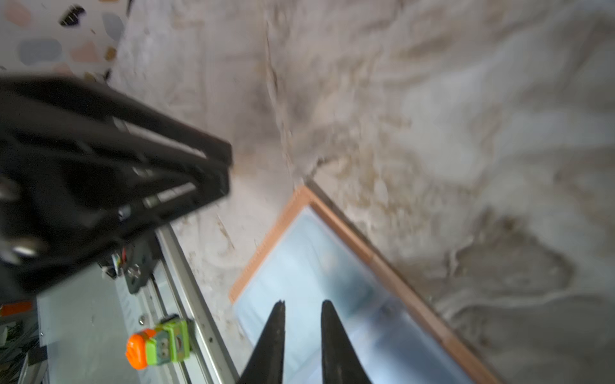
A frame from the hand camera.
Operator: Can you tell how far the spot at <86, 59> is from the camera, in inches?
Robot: 15.8 in
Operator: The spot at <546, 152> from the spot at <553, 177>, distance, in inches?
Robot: 0.4 in
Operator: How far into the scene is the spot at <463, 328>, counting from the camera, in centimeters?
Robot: 9.5 cm
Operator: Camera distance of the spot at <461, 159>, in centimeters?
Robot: 10.0 cm
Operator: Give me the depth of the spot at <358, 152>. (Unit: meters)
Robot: 0.126 m
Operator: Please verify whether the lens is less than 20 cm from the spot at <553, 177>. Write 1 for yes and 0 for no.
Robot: 1
